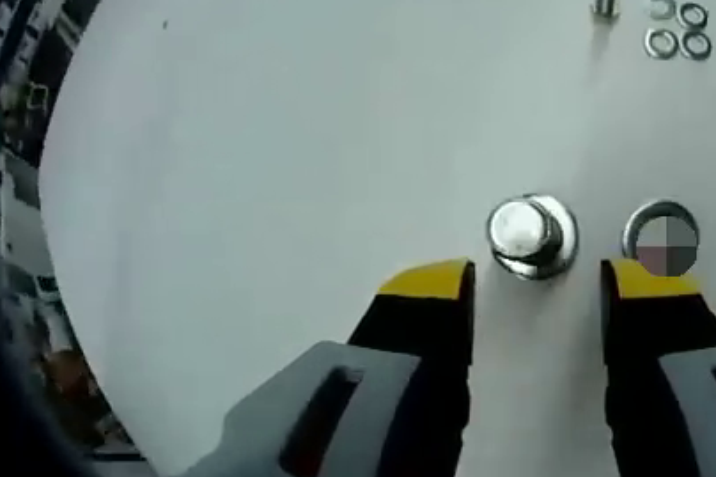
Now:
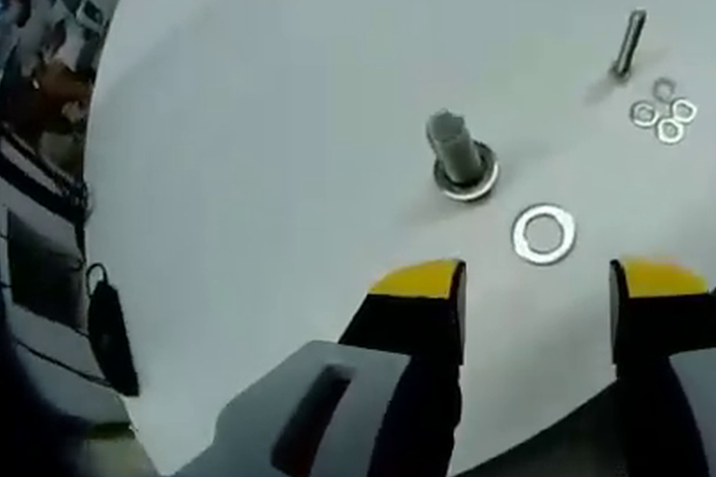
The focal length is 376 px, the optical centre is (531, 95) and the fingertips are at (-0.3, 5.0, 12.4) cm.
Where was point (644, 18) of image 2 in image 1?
out of view
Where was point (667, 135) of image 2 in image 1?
[694, 50]
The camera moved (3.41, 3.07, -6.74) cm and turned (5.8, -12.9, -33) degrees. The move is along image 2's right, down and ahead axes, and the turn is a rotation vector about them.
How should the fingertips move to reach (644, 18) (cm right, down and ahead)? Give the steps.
In image 1: out of view, so can't triangulate
Depth ≈ 21.0 cm
Right of the camera ≈ 6.6 cm
Down from the camera ≈ -4.5 cm
Offset = (right, down, depth) - fingertips = (6.6, -4.5, 21.0) - (-0.3, 5.0, 12.4) = (6.9, -9.5, 8.6) cm
Between the fingers? no
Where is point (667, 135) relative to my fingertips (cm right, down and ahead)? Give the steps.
In image 1: (694, 50)
Lens distortion: small
Without the rotation = (694, 50) rotated by (-5.8, 12.9, 33) degrees = (791, 219)
Disparity in x = 791 - 667 = 124 px
Pixels from centre = 791 - 531 = 260 px
Depth = (focal length × move right - pixels from centre × move ahead) / disparity = (376 × 3.41 - 260 × (-6.74)) / 124 = (1282.16 - (-1752.4)) / 124 = 3034.56 / 124 = 24.5 cm
Right of the camera ≈ 9.2 cm
Down from the camera ≈ 2.8 cm
Offset = (right, down, depth) - fingertips = (9.2, 2.8, 24.5) - (-0.3, 5.0, 12.4) = (9.5, -2.2, 12.1) cm
Between the fingers? no
